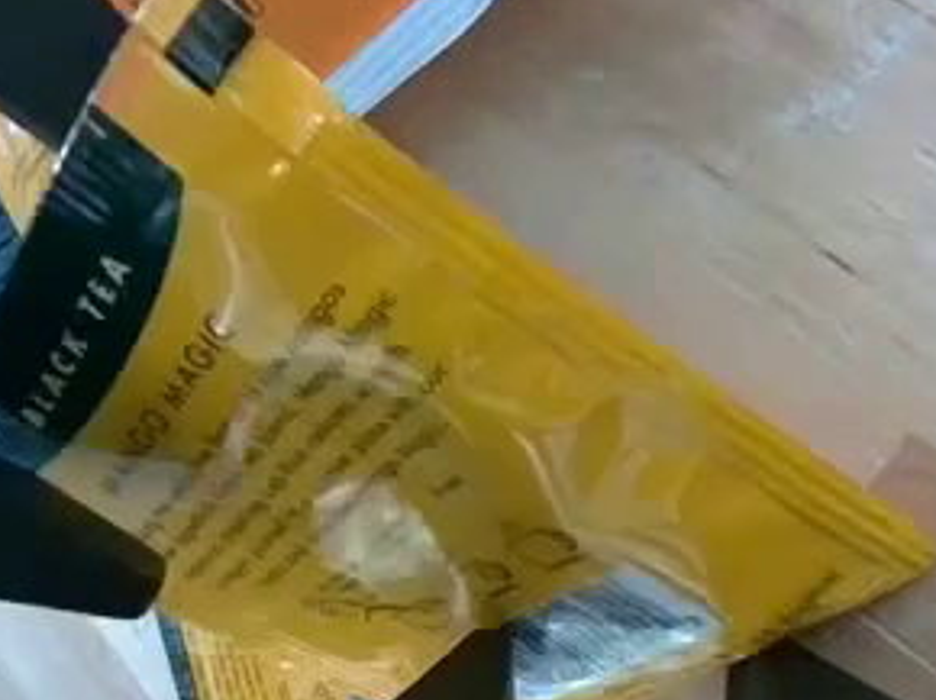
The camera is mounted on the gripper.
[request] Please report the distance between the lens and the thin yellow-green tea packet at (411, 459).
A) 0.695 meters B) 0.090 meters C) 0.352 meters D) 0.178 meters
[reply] B) 0.090 meters
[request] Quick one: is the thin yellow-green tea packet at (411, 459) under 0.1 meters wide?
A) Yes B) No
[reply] A) Yes
